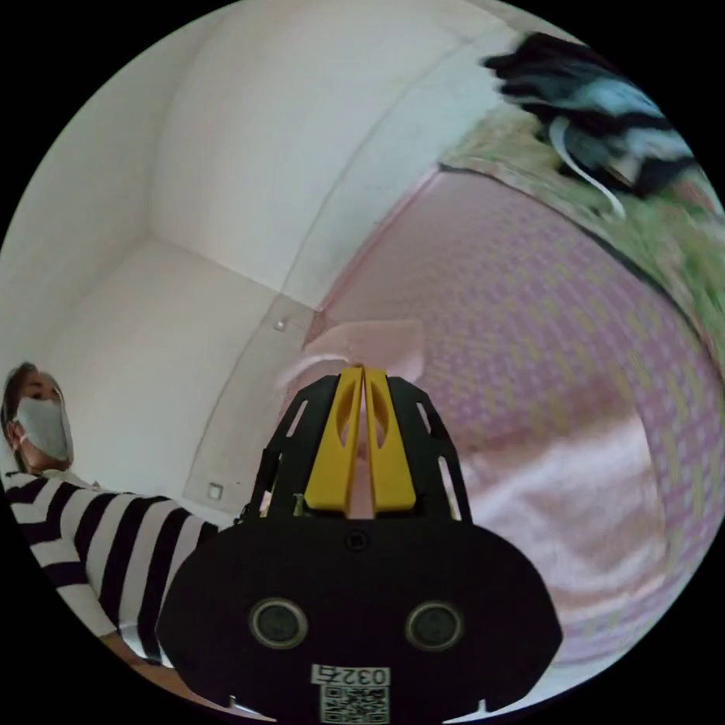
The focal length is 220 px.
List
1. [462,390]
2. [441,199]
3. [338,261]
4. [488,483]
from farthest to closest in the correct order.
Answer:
[338,261] → [441,199] → [462,390] → [488,483]

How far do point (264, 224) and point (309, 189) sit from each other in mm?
506

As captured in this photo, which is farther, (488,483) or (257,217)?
(257,217)

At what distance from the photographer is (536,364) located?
0.266 metres

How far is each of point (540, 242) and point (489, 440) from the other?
39.9cm

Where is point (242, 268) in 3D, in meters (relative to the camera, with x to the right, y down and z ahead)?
(-1.205, -0.946, 1.921)

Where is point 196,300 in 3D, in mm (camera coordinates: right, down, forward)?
(-1628, -620, 1767)

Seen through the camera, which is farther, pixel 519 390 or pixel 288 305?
pixel 288 305

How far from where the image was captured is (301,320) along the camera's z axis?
218.4 centimetres

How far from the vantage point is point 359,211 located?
4.582 feet

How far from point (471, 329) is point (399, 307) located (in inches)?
14.58

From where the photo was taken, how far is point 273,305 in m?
2.115

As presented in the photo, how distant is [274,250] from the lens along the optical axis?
1729 millimetres

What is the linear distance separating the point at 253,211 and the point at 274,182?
32.0 cm

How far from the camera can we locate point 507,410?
0.279 meters

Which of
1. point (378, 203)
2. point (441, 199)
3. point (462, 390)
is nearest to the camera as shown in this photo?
point (462, 390)

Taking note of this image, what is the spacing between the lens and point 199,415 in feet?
4.896

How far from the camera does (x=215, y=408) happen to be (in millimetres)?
1559

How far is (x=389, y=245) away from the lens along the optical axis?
119.5 cm

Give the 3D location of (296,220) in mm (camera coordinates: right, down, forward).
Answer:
(-517, -1114, 1491)

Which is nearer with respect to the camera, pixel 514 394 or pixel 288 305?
pixel 514 394

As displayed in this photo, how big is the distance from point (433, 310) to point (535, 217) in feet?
1.167

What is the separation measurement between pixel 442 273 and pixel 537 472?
22.37 inches
